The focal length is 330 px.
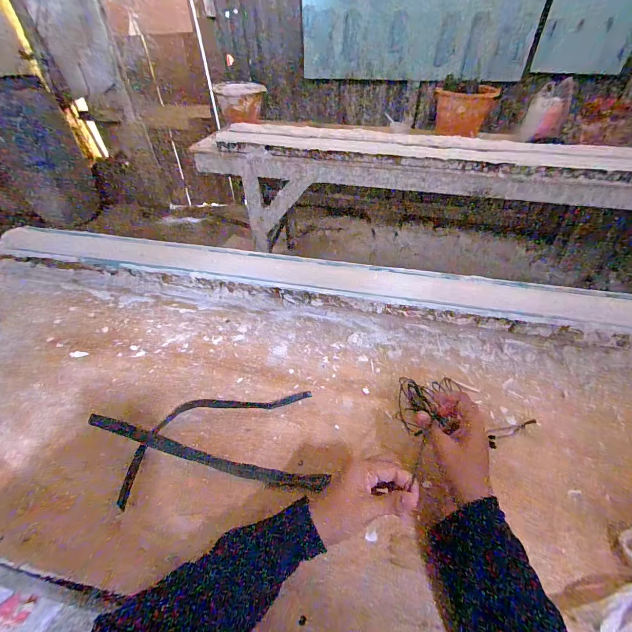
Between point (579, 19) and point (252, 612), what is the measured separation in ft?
8.675

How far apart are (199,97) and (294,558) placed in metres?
2.872

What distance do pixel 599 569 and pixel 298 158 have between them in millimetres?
1492

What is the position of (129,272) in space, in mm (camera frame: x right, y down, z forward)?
(-423, -98, 745)

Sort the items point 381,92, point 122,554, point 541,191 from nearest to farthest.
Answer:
point 122,554 → point 541,191 → point 381,92

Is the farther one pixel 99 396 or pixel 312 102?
pixel 312 102

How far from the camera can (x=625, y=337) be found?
0.560m

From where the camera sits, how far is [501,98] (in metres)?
1.454

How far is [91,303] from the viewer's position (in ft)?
2.230

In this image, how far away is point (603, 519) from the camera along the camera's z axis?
15.37 inches

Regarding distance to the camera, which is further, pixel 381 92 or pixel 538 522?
pixel 381 92

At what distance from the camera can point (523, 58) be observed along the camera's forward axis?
5.802 feet

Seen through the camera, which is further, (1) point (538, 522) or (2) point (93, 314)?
(2) point (93, 314)

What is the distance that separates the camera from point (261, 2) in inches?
77.60

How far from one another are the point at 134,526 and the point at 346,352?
0.384 meters

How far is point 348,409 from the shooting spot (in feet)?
1.658

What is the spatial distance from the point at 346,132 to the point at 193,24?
4.743ft

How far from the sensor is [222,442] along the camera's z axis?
465 millimetres

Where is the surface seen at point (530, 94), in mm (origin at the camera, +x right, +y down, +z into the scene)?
(926, -957, 1421)

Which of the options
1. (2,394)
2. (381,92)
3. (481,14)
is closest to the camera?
(2,394)

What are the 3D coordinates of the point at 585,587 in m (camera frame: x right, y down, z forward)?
(0.280, 0.282, 0.343)

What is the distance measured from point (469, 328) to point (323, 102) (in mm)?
2214

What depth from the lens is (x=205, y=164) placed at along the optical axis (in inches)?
56.73
